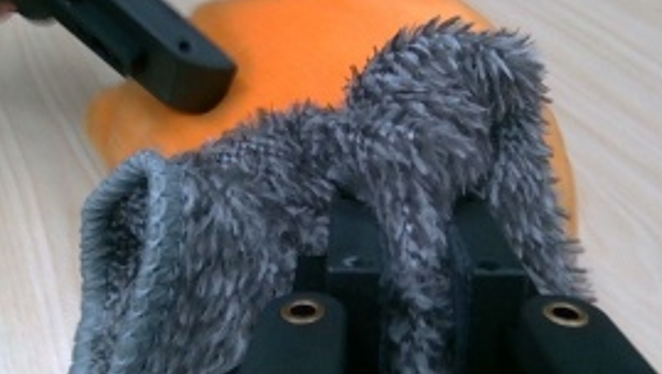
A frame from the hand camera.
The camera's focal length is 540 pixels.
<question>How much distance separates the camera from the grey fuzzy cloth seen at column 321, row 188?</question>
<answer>0.097 meters.</answer>
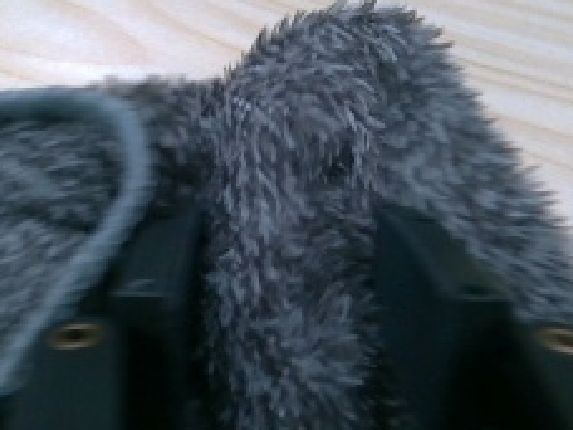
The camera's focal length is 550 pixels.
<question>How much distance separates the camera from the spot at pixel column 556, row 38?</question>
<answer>0.153 meters.</answer>
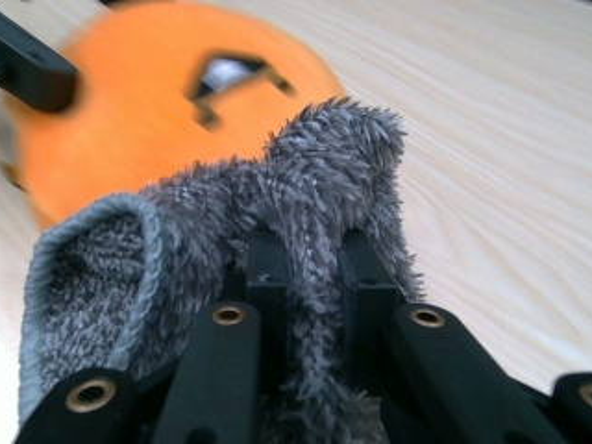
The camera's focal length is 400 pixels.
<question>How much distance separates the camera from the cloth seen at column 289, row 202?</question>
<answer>0.095 meters.</answer>
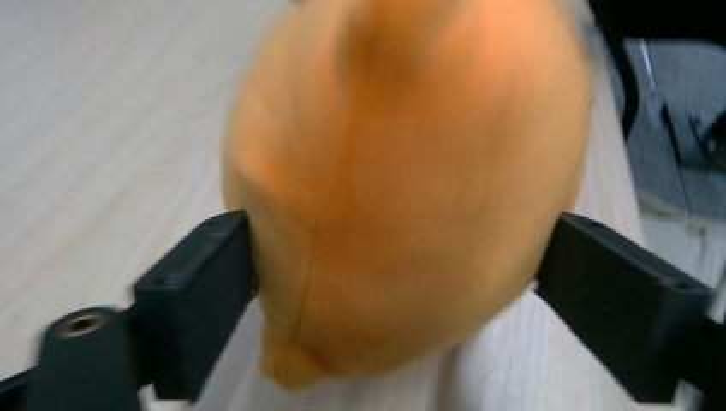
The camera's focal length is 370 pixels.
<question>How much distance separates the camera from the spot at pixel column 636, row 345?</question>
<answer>0.068 meters.</answer>
